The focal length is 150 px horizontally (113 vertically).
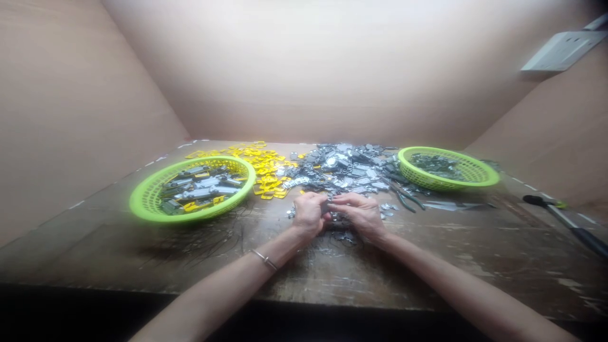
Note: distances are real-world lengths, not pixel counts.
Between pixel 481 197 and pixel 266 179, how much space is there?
59.6 cm

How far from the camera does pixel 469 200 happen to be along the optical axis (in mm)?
394

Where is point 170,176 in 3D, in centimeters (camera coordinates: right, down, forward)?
(-32.4, 2.1, 35.3)

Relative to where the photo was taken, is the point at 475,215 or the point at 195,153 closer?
the point at 475,215

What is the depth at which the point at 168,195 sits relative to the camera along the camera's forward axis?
1.041ft

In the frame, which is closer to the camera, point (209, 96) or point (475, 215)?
point (475, 215)

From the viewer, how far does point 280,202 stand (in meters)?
0.37

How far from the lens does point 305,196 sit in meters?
0.29

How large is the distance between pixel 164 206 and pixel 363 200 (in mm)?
388

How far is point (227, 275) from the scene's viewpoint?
0.20 m

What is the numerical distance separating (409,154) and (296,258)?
51.6 centimetres

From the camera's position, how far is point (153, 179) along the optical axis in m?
0.32

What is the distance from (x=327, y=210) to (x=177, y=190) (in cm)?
32.3

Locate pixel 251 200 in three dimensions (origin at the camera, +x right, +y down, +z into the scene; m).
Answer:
(-0.141, 0.101, 0.373)

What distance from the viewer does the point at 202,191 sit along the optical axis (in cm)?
31.6

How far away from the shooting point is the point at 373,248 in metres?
0.28

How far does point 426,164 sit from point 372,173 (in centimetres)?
20.1

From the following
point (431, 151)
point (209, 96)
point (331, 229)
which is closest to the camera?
point (331, 229)

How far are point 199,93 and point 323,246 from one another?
29.23 inches

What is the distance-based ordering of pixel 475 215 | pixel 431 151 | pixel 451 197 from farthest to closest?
pixel 431 151, pixel 451 197, pixel 475 215

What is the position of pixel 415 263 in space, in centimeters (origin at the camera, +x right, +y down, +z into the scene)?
(15.4, 17.8, 21.4)

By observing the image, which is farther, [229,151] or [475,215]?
[229,151]

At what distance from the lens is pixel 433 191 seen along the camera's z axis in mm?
412
